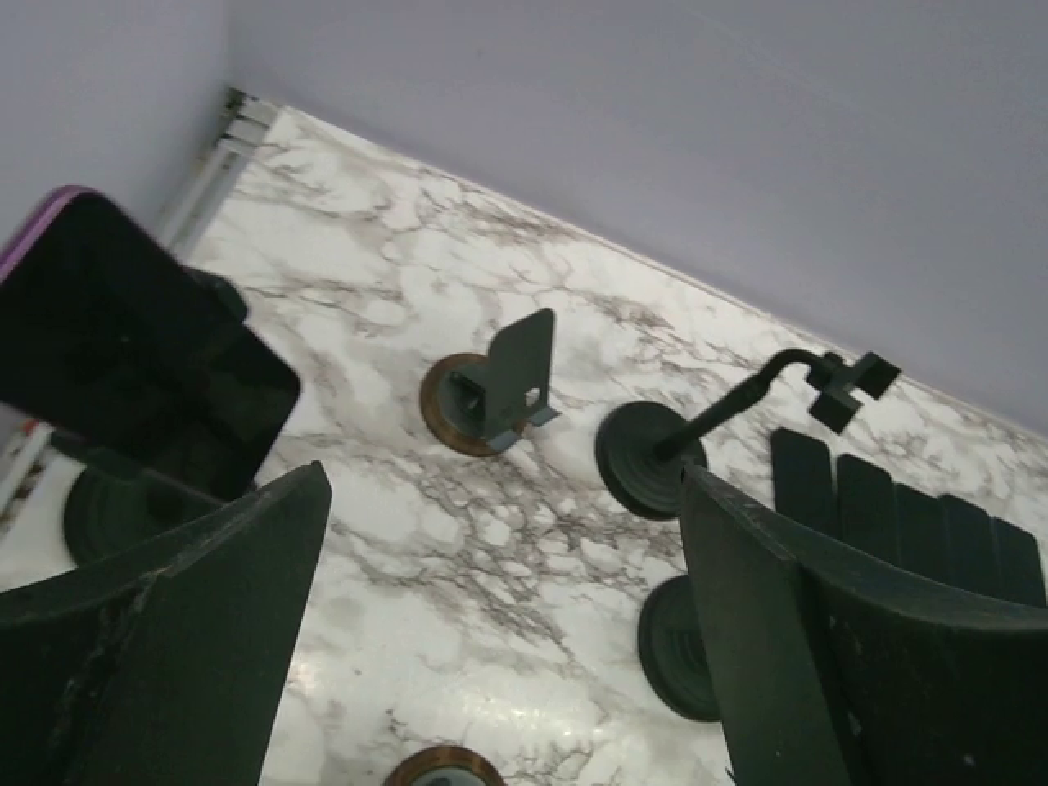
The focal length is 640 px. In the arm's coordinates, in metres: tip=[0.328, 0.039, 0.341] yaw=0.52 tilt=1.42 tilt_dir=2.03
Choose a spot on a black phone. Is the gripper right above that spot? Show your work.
Black phone: at (125, 361)
Going straight down, the gripper lands at: (319, 669)
Offset right in the image ~ -0.106 m
Offset up in the image ~ 0.066 m
Image right, in the arm's axes = (cos(yaw), sin(yaw)) = (cos(0.52), sin(0.52)) = (0.868, 0.497)
Image up, in the arm's axes = (-sin(yaw), cos(yaw)) = (-0.497, 0.868)
Move = offset right * image right + offset up * image up = -0.106 * (0.868, 0.497) + 0.066 * (-0.497, 0.868) = (-0.125, 0.005) m
Goal = tip + move = (0.328, 0.039) + (-0.125, 0.005) = (0.203, 0.044) m
Length of the move = sqrt((-0.125)**2 + 0.005**2) = 0.125 m
Lined up (within 0.02 m)? 0.125 >= 0.02, so no
